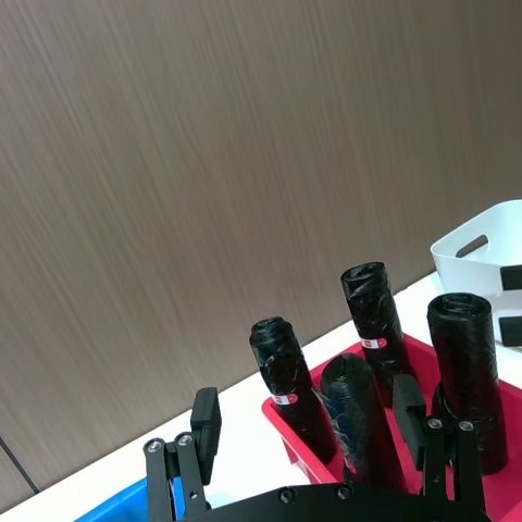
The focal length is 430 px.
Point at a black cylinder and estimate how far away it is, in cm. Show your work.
Position in the image: (278, 353)
Opposite edges: (273, 399), (311, 384)
Size in pixels = sqrt((311 - 273)^2 + (399 - 384)^2) = 41 px
True size: about 3.9 cm
Depth = focal length * true size / size in pixels = 430 * 3.9 / 41 = 40.9 cm
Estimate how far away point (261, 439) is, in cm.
49.5
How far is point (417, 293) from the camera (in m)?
0.698
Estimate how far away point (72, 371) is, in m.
0.509
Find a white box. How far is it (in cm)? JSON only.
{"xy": [518, 231], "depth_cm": 63.1}
